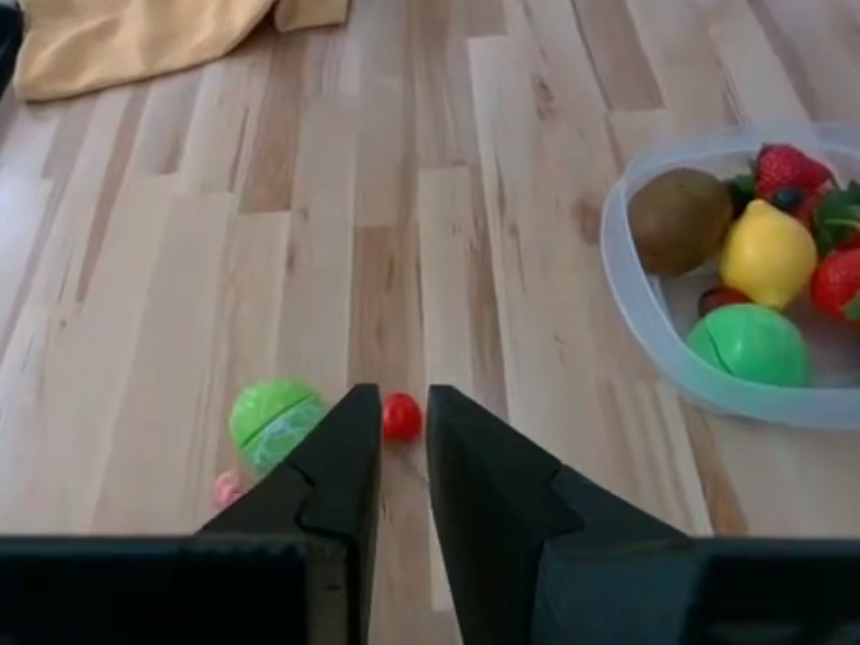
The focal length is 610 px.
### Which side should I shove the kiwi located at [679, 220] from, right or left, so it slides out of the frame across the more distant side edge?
right

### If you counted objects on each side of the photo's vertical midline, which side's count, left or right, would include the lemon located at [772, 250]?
right

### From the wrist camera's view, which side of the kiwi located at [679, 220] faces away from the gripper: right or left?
right

